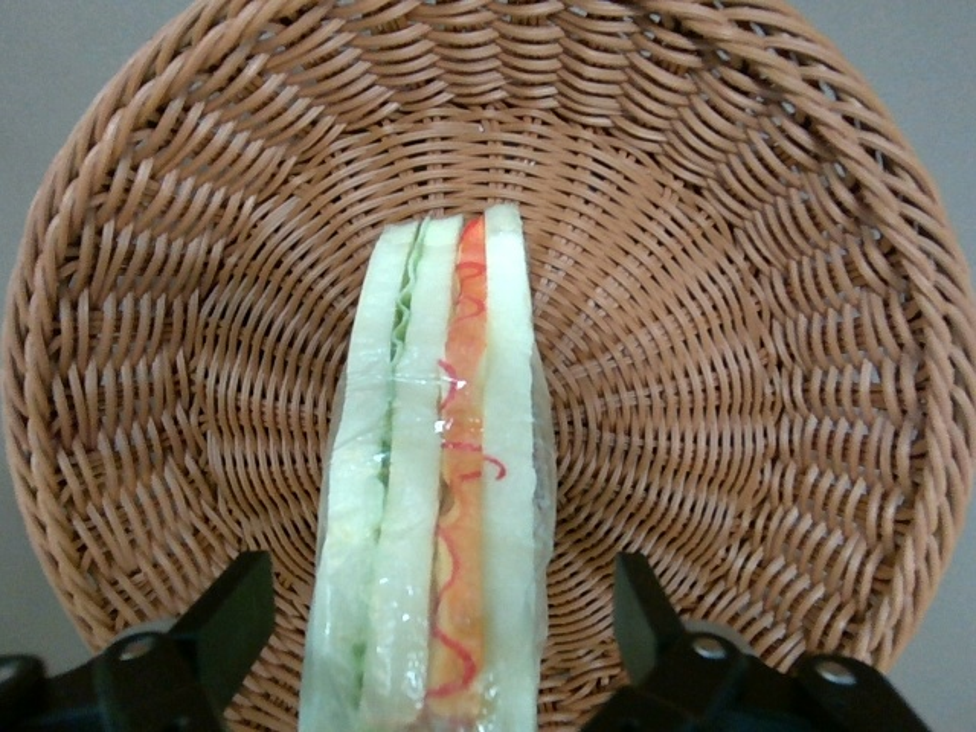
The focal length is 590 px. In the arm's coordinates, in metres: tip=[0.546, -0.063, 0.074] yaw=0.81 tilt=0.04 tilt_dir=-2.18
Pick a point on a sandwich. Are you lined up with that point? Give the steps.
Sandwich: at (443, 534)
Going straight down, the gripper lands at: (448, 563)
Error right in the image ≈ 0.003 m
Error up in the image ≈ 0.023 m
Image right, in the arm's axes = (cos(yaw), sin(yaw)) = (cos(0.81), sin(0.81)) = (0.689, 0.724)
Image up, in the arm's axes = (-sin(yaw), cos(yaw)) = (-0.724, 0.689)
Move = error right × image right + error up × image up = 0.003 × (0.689, 0.724) + 0.023 × (-0.724, 0.689) = (-0.015, 0.018) m
Target = tip + move = (0.546, -0.063) + (-0.015, 0.018) = (0.531, -0.045) m
Length of the move = √((-0.015)² + 0.018²) = 0.023 m
Lined up (within 0.02 m)? 0.023 ≥ 0.02, so no
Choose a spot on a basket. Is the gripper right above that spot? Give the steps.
Basket: at (732, 305)
Going straight down, the gripper lands at: (448, 563)
Error right in the image ≈ 0.095 m
Error up in the image ≈ 0.067 m
Image right, in the arm's axes = (cos(yaw), sin(yaw)) = (cos(0.81), sin(0.81)) = (0.689, 0.724)
Image up, in the arm's axes = (-sin(yaw), cos(yaw)) = (-0.724, 0.689)
Move = error right × image right + error up × image up = 0.095 × (0.689, 0.724) + 0.067 × (-0.724, 0.689) = (0.017, 0.115) m
Target = tip + move = (0.546, -0.063) + (0.017, 0.115) = (0.563, 0.052) m
Length of the move = √(0.017² + 0.115²) = 0.116 m
Lined up (within 0.02 m)? 0.116 ≥ 0.02, so no
